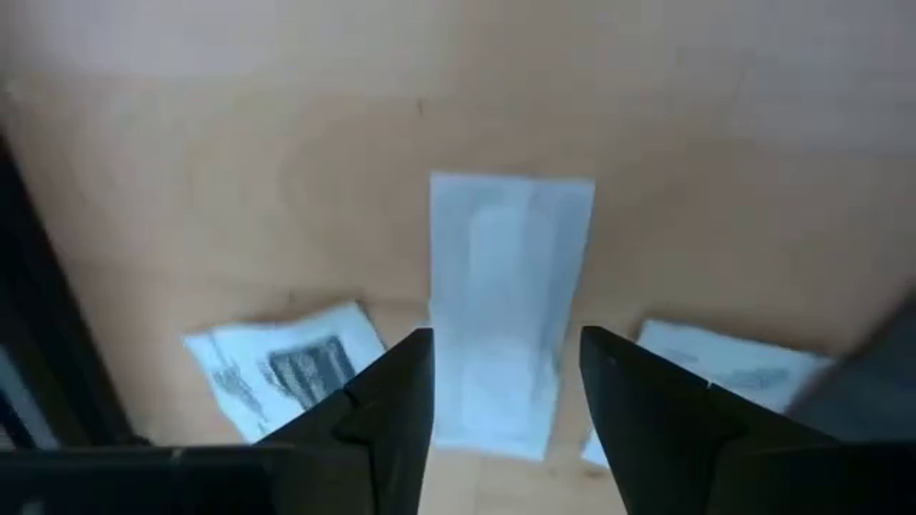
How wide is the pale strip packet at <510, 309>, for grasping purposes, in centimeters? 3.4 centimeters
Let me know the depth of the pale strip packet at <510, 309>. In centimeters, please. 11.4 centimeters
